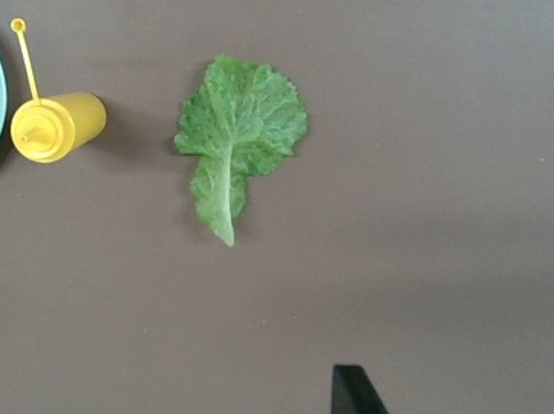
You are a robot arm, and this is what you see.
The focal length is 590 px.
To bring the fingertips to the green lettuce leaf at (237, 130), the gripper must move 4.7 cm right, 4.4 cm up and 39.6 cm forward.
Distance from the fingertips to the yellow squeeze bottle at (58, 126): 29.0 cm.
